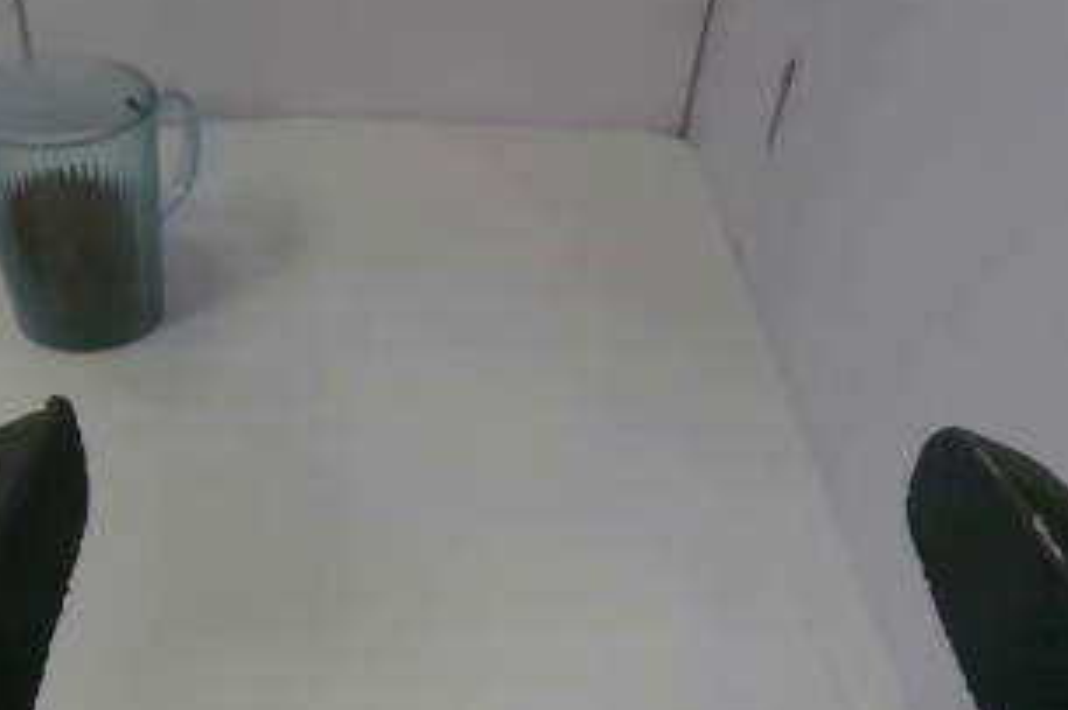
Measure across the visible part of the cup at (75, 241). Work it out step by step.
Actual size ~ 13.3 cm
Endpoints: (75, 57), (75, 348)
Size in pixels = 348 - 57 = 291 px
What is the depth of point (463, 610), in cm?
43.6
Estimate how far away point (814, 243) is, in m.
0.515
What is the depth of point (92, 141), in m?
0.459
